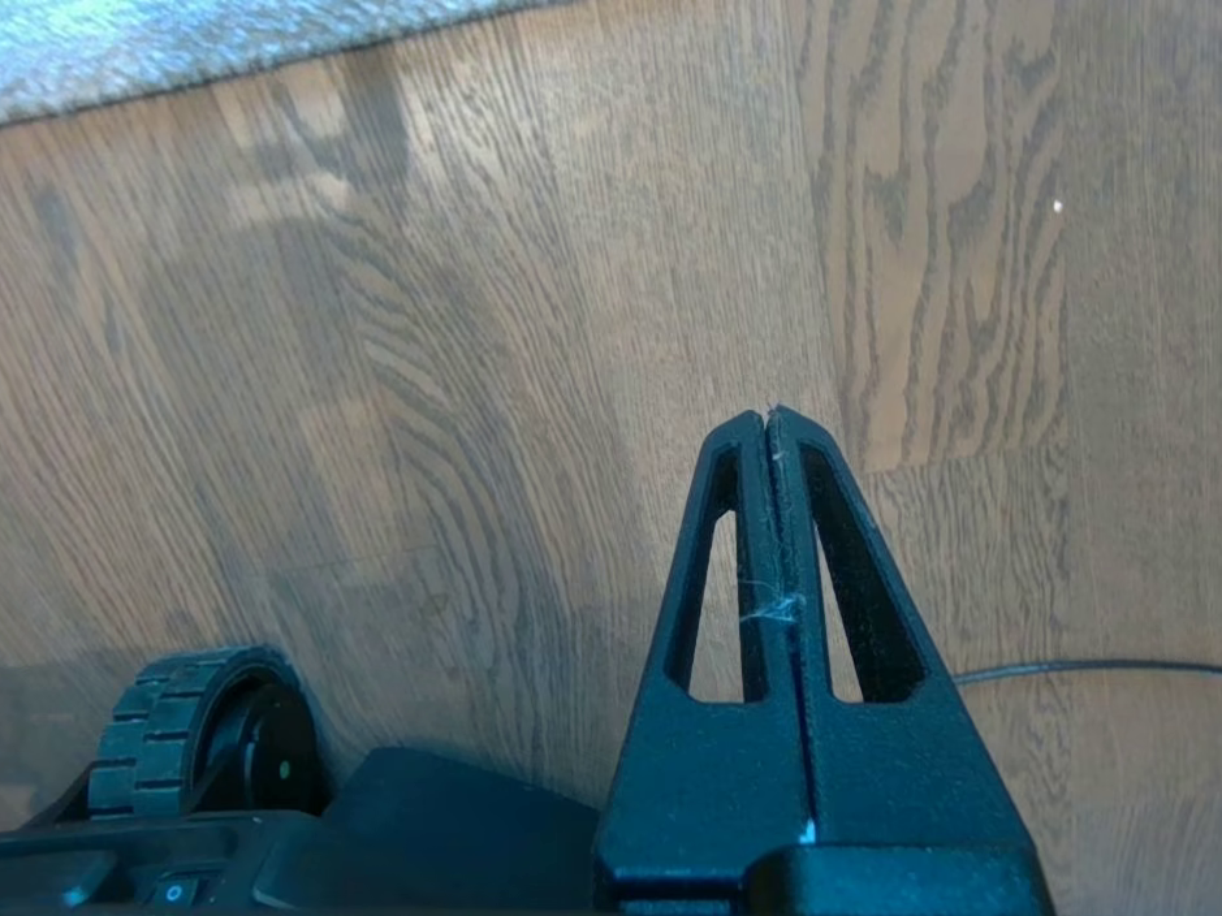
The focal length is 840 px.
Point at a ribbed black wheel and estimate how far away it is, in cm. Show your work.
Location: (190, 687)
Opposite edges: (134, 685), (210, 756)
Span in pixels = sqrt((210 - 134)^2 + (756 - 685)^2) = 104 px
Real span ≈ 5.9 cm
Depth = focal length * real span / span in pixels = 840 * 5.9 / 104 = 47.7 cm
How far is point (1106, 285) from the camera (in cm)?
43.9
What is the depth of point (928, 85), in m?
0.400
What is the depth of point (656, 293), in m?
0.444
